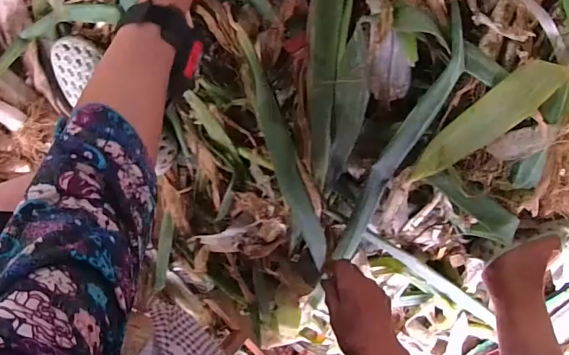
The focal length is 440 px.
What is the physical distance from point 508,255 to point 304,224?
1.032 ft

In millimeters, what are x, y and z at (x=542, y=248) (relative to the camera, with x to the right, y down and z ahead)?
(388, 114, 578)

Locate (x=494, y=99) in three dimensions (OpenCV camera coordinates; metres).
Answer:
(0.217, -0.073, 0.412)

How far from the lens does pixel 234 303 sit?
67.3 centimetres

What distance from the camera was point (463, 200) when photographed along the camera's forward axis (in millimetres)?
516

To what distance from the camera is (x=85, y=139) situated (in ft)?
0.892

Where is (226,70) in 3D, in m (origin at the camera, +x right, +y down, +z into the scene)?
(-0.075, -0.139, 0.565)

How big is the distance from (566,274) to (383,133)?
42.2 centimetres

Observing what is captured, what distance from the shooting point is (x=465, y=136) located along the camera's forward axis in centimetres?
45.3

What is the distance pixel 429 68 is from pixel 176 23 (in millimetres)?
291

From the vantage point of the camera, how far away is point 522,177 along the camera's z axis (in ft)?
1.426

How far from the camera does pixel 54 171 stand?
0.840 ft

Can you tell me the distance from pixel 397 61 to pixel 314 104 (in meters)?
0.108

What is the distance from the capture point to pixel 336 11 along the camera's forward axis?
17.94 inches

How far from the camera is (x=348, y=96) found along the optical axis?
47.3cm

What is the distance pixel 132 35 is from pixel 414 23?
26.1 cm

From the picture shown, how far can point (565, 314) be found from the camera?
0.692 m
